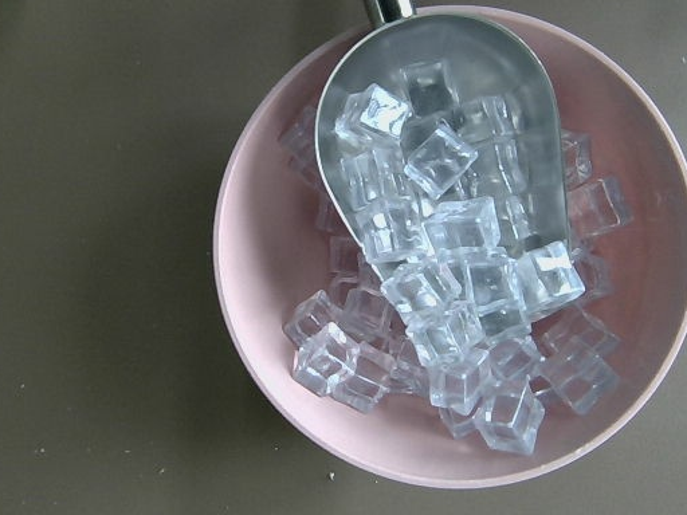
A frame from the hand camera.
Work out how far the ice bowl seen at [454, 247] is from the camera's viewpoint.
10.2 inches.
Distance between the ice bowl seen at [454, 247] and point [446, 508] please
6.9 inches.
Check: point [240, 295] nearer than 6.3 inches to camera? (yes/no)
No.
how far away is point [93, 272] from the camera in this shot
14.6 inches.
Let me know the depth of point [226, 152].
14.4 inches.
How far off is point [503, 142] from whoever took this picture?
10.4 inches.
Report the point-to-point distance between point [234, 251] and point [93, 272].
5.4 inches.
